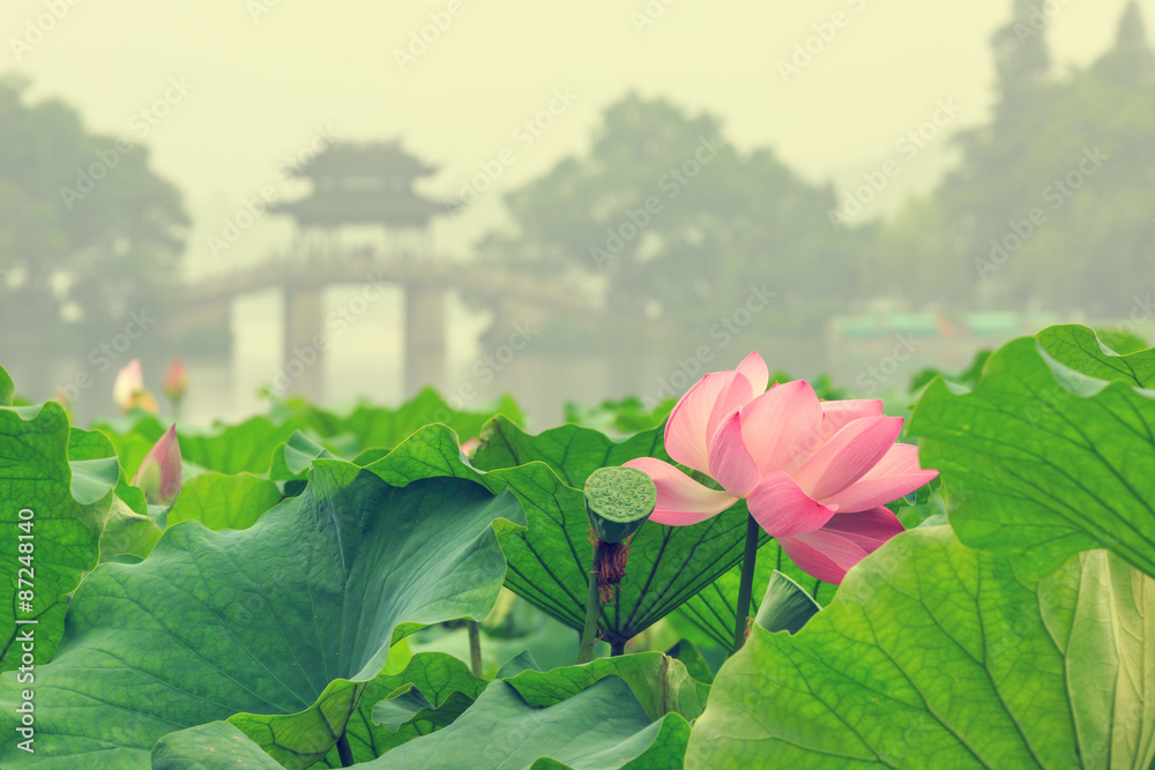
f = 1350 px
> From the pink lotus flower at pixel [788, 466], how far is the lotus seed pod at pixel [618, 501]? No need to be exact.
0.2 m.
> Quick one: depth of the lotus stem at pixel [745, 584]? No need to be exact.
1.2 m.
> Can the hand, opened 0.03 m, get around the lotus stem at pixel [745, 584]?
Yes.
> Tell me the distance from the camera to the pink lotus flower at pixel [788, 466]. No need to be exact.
1.2 m.
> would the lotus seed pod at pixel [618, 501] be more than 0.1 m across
No.
